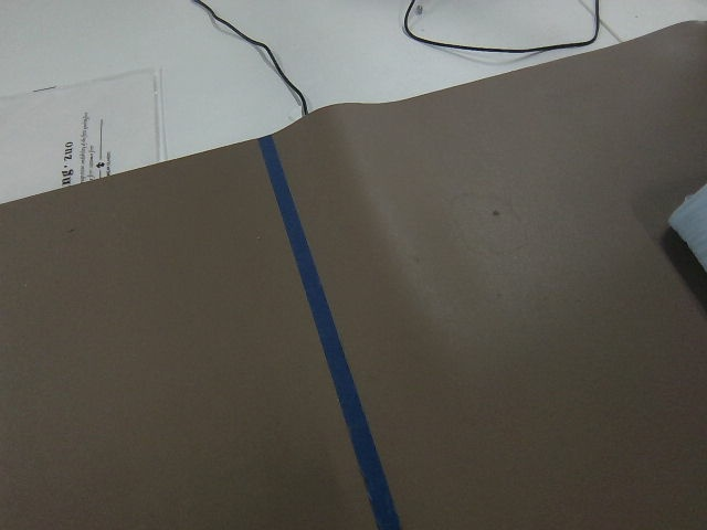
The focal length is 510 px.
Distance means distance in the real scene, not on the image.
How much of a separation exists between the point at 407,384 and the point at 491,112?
209mm

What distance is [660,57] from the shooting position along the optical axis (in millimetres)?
383

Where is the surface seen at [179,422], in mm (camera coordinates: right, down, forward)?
(-88, 78, 258)

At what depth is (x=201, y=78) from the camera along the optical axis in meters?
0.559

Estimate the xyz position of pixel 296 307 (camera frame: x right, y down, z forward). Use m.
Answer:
(-0.032, 0.022, 0.288)

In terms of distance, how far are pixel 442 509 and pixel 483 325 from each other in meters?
0.095

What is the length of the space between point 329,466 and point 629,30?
0.580 meters

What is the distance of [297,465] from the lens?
24.4cm

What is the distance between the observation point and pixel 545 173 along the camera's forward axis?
33.1 cm

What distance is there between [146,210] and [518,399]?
250 mm

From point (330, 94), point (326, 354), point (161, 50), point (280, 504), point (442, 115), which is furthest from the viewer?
point (161, 50)

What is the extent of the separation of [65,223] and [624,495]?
347 millimetres

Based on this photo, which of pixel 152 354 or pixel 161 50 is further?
pixel 161 50

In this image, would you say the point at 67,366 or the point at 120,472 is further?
the point at 67,366

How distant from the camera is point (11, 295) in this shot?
0.990ft

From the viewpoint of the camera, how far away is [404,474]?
240mm

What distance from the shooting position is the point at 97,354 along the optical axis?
0.279 metres

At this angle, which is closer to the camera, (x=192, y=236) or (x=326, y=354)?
(x=326, y=354)

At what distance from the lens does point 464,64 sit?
55.3 centimetres

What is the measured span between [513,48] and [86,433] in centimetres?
54.3

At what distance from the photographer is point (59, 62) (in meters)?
0.586

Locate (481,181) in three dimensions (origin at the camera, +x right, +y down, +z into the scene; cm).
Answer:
(8.2, -5.6, 33.0)

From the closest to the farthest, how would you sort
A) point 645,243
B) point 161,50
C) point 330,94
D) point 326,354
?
1. point 326,354
2. point 645,243
3. point 330,94
4. point 161,50
